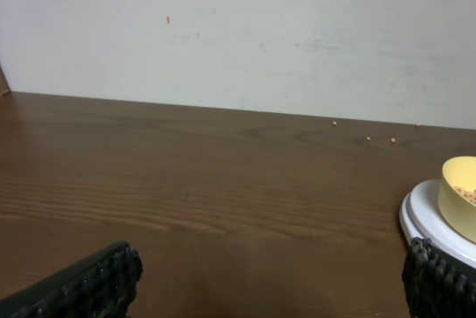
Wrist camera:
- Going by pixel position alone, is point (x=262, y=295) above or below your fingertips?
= below
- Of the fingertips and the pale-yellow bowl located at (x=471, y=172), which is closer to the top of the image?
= the pale-yellow bowl located at (x=471, y=172)
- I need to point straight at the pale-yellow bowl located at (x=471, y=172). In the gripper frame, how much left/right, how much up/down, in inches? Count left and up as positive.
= (-9.3, -3.6)
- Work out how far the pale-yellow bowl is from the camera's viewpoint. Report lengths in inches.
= 13.4
